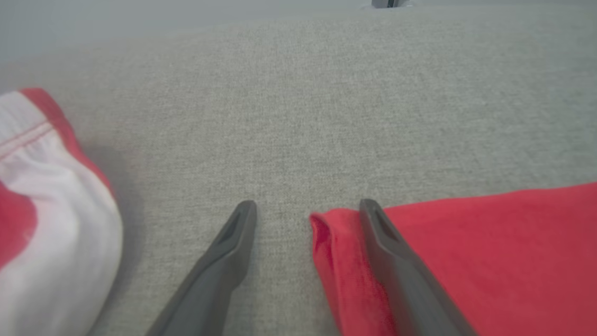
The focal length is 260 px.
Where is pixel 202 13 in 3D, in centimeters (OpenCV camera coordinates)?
(-16.5, -26.6, 47.1)

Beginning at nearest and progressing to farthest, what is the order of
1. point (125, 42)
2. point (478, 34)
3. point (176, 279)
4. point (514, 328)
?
point (514, 328) < point (176, 279) < point (478, 34) < point (125, 42)

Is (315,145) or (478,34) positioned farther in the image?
(478,34)

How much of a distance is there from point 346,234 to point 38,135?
0.110m

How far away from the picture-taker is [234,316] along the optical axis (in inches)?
3.24

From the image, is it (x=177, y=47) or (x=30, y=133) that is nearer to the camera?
(x=30, y=133)

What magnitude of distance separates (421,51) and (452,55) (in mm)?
19

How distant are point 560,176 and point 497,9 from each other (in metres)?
0.167

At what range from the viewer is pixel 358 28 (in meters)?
0.192

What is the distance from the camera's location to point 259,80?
6.21 inches

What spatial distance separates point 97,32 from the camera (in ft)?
1.609

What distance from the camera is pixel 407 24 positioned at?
191mm

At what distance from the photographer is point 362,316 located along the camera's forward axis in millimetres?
76

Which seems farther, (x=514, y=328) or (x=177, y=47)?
(x=177, y=47)

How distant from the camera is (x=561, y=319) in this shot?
0.223ft

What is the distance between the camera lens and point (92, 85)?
0.571ft

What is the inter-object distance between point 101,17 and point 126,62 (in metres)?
0.403

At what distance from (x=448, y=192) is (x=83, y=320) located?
134 millimetres

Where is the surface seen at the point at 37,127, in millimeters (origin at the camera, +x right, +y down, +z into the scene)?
(-87, -14, 89)

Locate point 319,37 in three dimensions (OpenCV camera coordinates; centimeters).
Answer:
(1.5, -9.0, 18.6)

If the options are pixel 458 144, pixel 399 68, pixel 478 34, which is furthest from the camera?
pixel 478 34

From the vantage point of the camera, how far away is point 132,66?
0.604 ft

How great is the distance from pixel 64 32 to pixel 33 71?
0.395 metres
